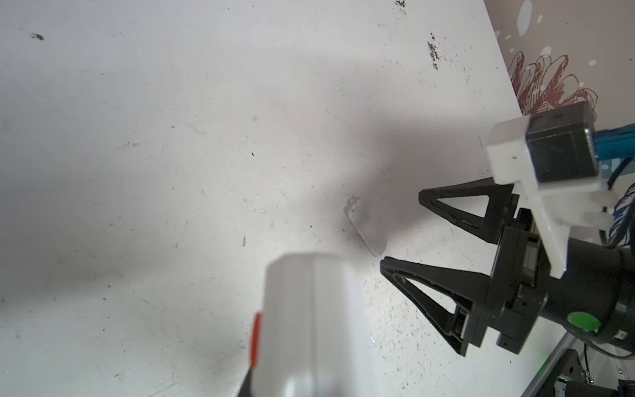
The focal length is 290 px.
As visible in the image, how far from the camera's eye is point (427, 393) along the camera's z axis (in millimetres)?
314

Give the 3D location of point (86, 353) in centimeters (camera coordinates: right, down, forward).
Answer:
(-13.8, 8.6, 16.2)

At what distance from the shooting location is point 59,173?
0.171 m

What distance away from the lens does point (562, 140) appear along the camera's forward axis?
0.156 meters

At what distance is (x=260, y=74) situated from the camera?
0.277m

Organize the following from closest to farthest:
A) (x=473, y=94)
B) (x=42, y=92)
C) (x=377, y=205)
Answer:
(x=42, y=92)
(x=377, y=205)
(x=473, y=94)

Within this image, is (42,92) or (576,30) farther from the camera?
(576,30)

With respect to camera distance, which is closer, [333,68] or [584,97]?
[333,68]

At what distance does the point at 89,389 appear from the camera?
0.159 m

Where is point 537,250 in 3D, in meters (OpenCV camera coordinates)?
(0.145, 0.032, 0.202)

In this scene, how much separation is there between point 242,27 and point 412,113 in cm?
25.0

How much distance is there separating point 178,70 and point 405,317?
0.317m

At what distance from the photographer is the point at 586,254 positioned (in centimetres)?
20.0

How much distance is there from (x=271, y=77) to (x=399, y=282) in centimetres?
21.4

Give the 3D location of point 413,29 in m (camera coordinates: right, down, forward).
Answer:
(0.149, -0.250, 0.463)

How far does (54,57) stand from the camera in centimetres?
18.2

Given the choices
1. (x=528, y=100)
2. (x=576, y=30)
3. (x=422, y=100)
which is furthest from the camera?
(x=528, y=100)

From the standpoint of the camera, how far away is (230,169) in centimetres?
23.8

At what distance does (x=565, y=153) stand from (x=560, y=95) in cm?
64.3

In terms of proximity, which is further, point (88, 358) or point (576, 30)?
point (576, 30)

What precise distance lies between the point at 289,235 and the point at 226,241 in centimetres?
5.8

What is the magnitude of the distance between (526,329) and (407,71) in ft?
1.136

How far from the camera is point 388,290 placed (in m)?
0.313
